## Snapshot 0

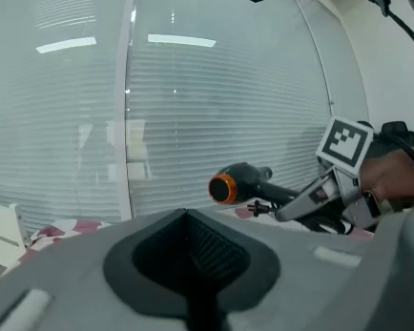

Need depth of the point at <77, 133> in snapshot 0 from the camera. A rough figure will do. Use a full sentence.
The camera is separated from the point at <77, 133> in snapshot 0 by 31cm.
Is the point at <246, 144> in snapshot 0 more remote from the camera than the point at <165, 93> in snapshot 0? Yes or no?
Yes.
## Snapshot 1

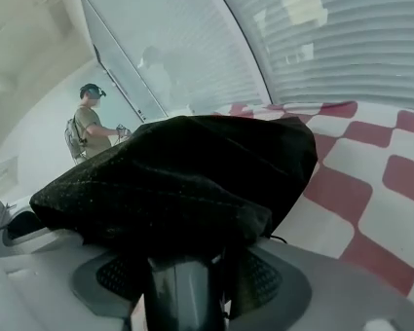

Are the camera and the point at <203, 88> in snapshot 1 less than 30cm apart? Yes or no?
No.
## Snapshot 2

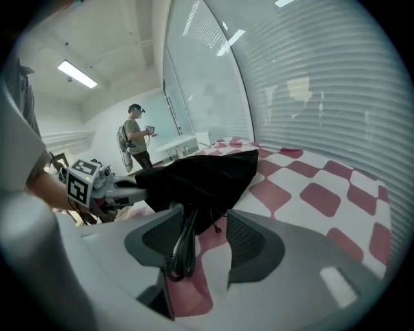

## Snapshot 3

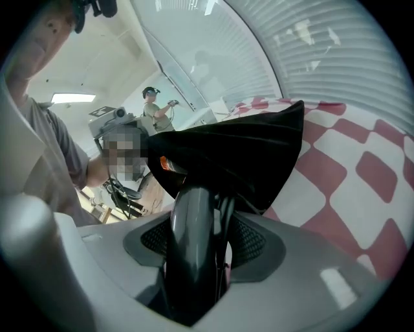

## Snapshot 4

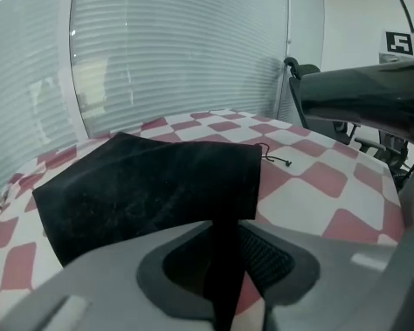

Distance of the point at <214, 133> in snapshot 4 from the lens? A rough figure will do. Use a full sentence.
The distance between the lens and the point at <214, 133> in snapshot 4 is 32cm.
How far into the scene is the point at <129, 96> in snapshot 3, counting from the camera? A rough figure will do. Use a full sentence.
The distance between the lens and the point at <129, 96> in snapshot 3 is 212cm.
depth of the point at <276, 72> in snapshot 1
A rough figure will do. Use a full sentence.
The distance from the camera to the point at <276, 72> in snapshot 1 is 35cm.
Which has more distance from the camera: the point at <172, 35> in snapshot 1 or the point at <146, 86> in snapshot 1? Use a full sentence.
Comparing the point at <146, 86> in snapshot 1 with the point at <172, 35> in snapshot 1, the object at greater depth is the point at <146, 86> in snapshot 1.
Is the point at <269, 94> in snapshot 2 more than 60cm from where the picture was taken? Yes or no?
No.
